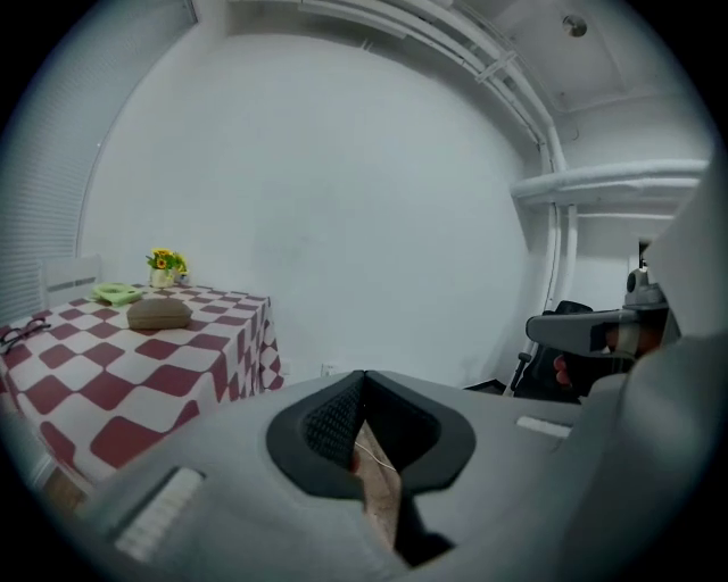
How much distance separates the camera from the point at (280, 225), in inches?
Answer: 28.0
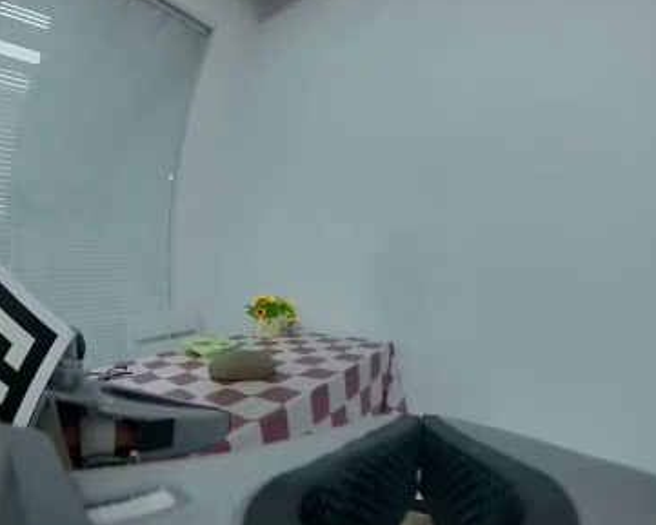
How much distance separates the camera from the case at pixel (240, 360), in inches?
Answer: 25.8
